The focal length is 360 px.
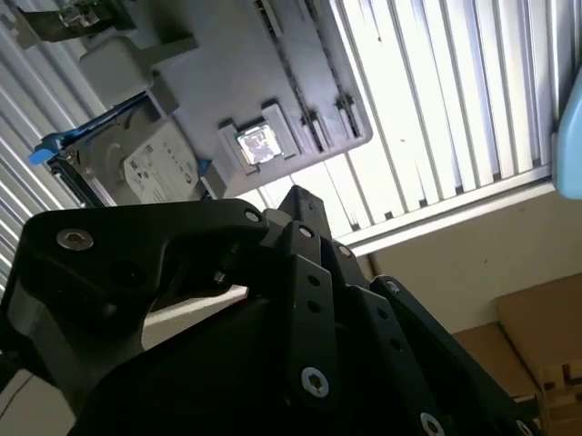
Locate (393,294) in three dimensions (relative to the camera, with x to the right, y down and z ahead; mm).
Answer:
(31, 23, 108)

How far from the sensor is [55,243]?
68 millimetres

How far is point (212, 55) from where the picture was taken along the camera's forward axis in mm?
317

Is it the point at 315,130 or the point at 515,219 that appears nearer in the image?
the point at 315,130

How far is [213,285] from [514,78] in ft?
1.165

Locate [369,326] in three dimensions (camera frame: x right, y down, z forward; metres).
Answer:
(0.019, 0.026, 0.084)

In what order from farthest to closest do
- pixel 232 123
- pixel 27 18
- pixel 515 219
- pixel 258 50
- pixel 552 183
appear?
pixel 515 219 → pixel 552 183 → pixel 232 123 → pixel 258 50 → pixel 27 18

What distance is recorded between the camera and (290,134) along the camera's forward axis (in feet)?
1.126

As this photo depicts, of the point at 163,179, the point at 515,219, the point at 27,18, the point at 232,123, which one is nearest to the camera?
the point at 27,18

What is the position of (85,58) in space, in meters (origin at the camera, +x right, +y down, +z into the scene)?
(-0.111, -0.086, 0.193)

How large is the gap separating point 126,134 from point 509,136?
1.165ft

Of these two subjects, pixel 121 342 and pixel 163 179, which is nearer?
pixel 121 342

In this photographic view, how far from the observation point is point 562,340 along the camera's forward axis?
1339 millimetres

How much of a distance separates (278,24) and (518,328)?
63.31 inches

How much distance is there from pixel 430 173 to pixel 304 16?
7.92 inches

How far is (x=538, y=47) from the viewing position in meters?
0.316

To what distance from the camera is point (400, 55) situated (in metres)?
0.321

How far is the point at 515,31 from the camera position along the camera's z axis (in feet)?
1.014

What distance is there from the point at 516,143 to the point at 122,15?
387 millimetres

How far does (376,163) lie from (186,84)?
0.202m

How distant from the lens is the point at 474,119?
35.0 centimetres

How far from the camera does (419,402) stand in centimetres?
6.7
